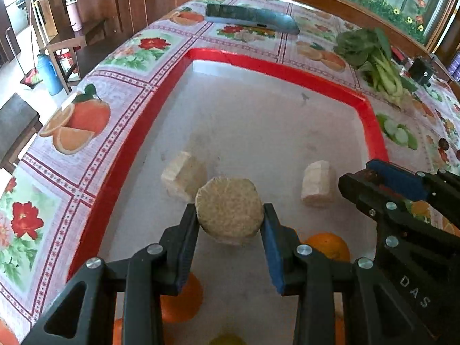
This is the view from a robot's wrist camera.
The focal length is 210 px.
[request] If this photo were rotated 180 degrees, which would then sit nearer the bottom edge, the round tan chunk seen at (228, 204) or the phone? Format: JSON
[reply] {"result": "the phone"}
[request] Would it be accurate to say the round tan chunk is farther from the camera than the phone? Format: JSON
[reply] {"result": "no"}
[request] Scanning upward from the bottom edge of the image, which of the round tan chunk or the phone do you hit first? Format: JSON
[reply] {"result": "the round tan chunk"}
